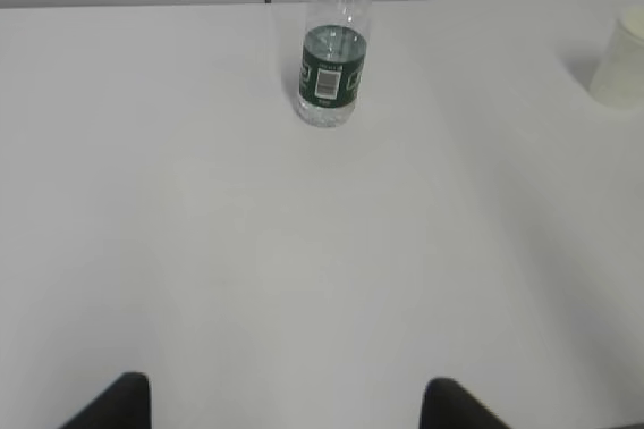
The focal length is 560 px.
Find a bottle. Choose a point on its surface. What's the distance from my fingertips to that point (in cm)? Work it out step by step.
Where the fingertips would meet: pixel (291, 400), depth ≈ 12.0 cm
Bottle: pixel (338, 23), depth ≈ 48.3 cm
Forward = object depth - fingertip depth = 48.3 - 12.0 = 36.3 cm
Right of the fingertips ≈ 4.7 cm
Down from the fingertips ≈ -23.0 cm
Distance = √(forward² + right² + down²) = √(36.3² + 4.7² + (-23.0)²) = 43.2 cm
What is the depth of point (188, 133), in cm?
55.9
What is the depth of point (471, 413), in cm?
10.1
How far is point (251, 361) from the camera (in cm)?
40.1
